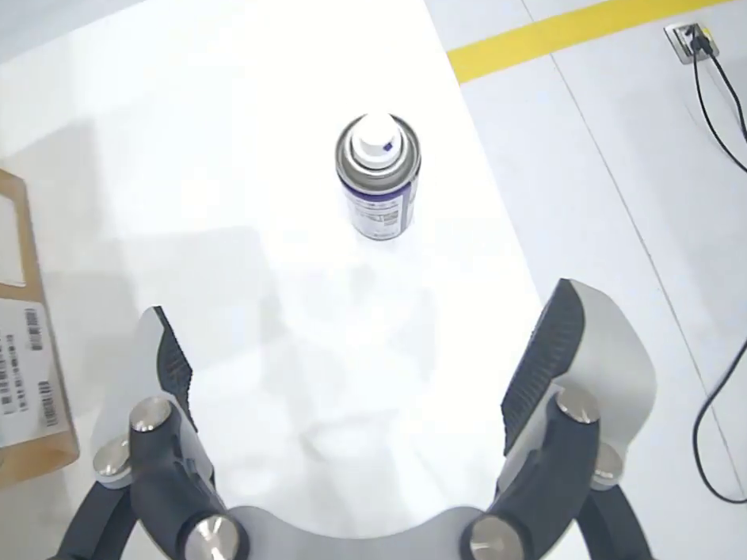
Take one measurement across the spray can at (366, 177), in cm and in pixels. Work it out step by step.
True size ≈ 4.0 cm
Edge pixels: (337, 177), (418, 177)
Size in pixels = 418 - 337 = 81 px
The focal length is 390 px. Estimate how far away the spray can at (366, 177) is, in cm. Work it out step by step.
Distance from the camera = focal length * true size / size in pixels = 390 * 4.0 / 81 = 19.3 cm
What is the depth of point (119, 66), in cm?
30.7
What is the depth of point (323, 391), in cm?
26.7
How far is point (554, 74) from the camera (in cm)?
95.2
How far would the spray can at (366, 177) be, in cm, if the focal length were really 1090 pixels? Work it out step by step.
Distance from the camera = focal length * true size / size in pixels = 1090 * 4.0 / 81 = 53.8 cm
